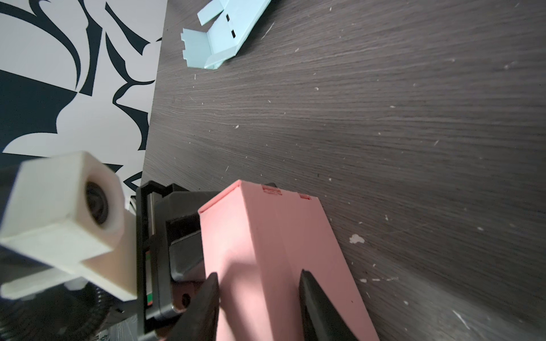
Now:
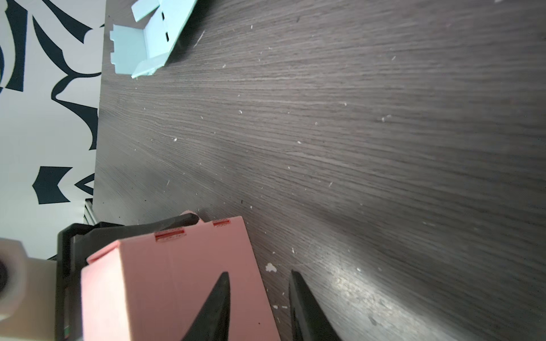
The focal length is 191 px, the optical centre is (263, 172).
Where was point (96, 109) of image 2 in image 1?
[147, 113]
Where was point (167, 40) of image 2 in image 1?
[234, 36]
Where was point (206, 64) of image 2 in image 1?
[275, 52]
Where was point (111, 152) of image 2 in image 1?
[162, 149]
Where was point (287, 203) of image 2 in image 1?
[378, 170]
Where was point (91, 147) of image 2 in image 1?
[140, 148]
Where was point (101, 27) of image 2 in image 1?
[158, 41]
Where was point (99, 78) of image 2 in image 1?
[153, 85]
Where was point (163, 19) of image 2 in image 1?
[228, 20]
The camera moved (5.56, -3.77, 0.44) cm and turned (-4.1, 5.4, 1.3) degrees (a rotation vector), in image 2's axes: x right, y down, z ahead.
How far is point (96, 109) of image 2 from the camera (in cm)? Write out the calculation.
Match in image 1: (147, 113)
Lens distortion: small
With the camera's turn undone = (147, 113) rotated by (4.1, -5.4, -1.3) degrees = (116, 96)
Parallax in x = 116 - 96 = 20 px
Pixels from centre = 116 - 263 = -147 px
Depth = (focal length * move right - pixels from centre * move ahead) / parallax = (191 * 5.56 - (-147) * 0.44) / 20 = (1061.96 - (-64.68)) / 20 = 1126.64 / 20 = 56.3 cm
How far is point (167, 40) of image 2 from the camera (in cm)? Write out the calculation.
Match in image 1: (234, 36)
Lens distortion: small, but non-square pixels can throw off triangulation
Depth: about 25.8 cm
